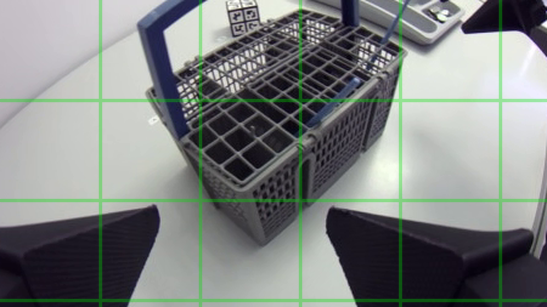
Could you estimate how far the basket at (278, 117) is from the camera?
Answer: Approximately 21.0 cm
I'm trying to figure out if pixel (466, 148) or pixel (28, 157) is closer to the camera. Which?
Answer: Pixel (466, 148)
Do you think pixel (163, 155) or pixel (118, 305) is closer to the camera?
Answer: Pixel (118, 305)
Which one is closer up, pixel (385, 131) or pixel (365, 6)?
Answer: Pixel (385, 131)
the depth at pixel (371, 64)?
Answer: Approximately 22.9 cm
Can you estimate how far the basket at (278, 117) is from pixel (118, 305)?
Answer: Approximately 17.1 cm
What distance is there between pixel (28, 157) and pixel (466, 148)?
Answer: Approximately 71.4 cm
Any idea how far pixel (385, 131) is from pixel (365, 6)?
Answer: Approximately 30.8 cm
